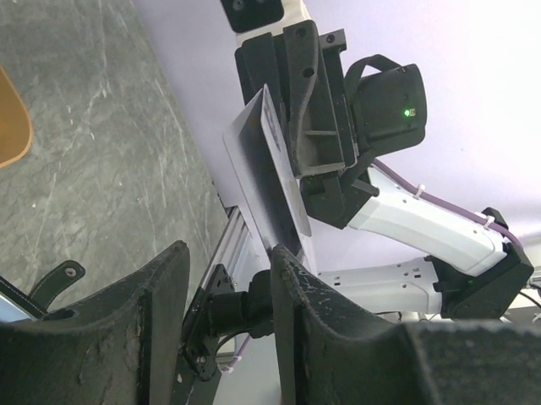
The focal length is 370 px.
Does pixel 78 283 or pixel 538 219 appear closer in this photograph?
pixel 78 283

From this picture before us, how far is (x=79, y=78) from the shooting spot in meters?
0.423

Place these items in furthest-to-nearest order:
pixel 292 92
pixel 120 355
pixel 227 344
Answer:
1. pixel 227 344
2. pixel 292 92
3. pixel 120 355

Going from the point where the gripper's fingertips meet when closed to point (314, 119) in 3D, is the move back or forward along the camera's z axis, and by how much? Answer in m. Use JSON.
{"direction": "forward", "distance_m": 0.100}

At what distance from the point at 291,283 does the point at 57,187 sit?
0.343 metres

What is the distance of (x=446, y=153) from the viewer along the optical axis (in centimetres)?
69.9

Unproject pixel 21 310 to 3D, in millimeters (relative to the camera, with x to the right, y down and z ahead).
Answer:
(-203, 89, 281)

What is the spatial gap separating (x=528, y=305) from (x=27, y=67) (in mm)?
900

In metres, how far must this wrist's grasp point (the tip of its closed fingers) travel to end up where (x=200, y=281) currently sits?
0.467

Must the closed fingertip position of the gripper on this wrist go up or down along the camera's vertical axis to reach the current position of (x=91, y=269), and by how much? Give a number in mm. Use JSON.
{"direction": "down", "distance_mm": 53}

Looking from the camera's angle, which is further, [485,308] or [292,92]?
[485,308]

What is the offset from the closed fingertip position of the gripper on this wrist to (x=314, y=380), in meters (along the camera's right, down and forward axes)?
(0.024, 0.011, -0.088)

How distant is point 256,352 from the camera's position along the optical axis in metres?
0.692

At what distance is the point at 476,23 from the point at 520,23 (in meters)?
0.062

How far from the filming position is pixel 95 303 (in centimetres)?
8.0

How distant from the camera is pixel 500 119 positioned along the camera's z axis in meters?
0.660

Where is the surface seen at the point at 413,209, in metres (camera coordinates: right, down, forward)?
(0.150, 0.008, 0.395)

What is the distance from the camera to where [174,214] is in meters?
0.561

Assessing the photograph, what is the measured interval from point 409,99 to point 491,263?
237mm

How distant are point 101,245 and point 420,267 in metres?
0.403

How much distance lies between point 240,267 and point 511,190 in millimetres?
545

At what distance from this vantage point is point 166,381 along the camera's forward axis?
4.05 inches

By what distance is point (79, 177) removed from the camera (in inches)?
15.25

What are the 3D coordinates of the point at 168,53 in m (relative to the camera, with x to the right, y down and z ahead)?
(-0.193, -0.281, 0.675)

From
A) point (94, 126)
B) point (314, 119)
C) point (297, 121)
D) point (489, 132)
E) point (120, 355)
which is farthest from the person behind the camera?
point (489, 132)

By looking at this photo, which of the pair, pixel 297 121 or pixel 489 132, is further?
pixel 489 132

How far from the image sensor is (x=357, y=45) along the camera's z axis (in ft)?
2.057
